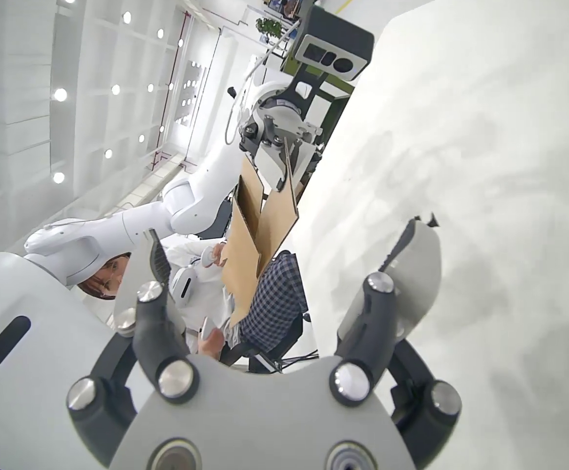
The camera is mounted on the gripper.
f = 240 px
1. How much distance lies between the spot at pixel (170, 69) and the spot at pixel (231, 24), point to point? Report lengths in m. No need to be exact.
I'd say 1.7 meters.
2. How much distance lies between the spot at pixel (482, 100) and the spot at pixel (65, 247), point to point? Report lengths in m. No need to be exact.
I'd say 0.7 meters.
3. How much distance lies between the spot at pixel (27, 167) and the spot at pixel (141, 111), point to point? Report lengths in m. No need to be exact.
I'd say 2.7 meters.
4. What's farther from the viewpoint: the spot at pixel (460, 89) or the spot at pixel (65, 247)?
It's the spot at pixel (65, 247).
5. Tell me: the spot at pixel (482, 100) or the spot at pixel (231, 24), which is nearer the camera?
The spot at pixel (482, 100) is in front.
